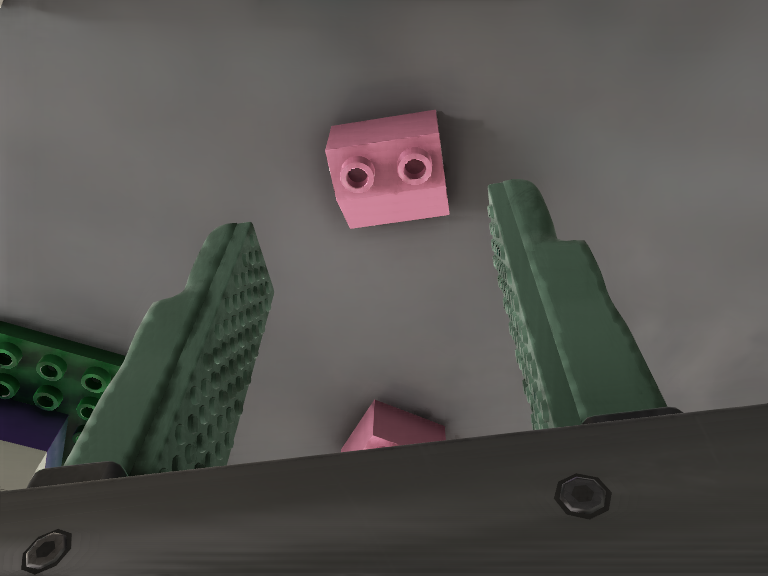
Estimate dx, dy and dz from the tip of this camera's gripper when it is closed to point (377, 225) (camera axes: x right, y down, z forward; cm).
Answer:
(0.0, -1.0, 6.5)

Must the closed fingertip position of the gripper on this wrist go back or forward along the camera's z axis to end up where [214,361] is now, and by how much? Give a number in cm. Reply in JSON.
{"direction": "back", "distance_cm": 3.7}

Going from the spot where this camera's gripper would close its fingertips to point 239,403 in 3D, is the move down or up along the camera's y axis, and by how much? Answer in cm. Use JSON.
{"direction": "down", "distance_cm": 3.2}

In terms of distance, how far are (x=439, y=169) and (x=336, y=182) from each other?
29mm

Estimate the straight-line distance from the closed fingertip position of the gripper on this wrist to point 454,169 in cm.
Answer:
6.4

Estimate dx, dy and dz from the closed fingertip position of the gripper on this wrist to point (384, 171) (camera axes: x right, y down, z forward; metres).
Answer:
(0.002, -0.022, 0.034)

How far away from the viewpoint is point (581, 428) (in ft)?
0.212

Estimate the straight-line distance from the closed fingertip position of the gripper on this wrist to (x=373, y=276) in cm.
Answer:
7.6

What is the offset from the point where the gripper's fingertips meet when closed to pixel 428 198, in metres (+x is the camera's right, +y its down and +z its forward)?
(0.015, -0.015, 0.042)

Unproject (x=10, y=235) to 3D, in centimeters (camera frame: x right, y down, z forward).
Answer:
(-12.5, -1.8, 22.2)

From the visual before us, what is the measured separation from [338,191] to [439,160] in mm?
30

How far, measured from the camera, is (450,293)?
23.1cm

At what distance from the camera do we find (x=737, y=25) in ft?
0.593

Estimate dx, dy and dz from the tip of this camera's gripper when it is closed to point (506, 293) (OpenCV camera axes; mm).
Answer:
(25, 12, -29)

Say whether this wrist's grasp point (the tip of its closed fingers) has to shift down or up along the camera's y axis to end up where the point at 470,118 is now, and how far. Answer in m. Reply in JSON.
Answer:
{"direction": "up", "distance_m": 0.039}

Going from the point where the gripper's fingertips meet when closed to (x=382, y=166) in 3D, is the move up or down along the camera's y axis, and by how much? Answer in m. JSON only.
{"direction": "up", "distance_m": 0.023}

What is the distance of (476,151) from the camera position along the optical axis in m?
0.202

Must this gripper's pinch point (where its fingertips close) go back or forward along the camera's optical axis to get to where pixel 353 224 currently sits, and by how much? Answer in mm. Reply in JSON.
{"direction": "forward", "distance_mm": 55}

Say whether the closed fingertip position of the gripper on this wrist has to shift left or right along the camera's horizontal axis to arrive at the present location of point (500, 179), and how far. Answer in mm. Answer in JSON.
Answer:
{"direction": "right", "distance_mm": 38}

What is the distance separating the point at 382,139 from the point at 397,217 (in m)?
0.030
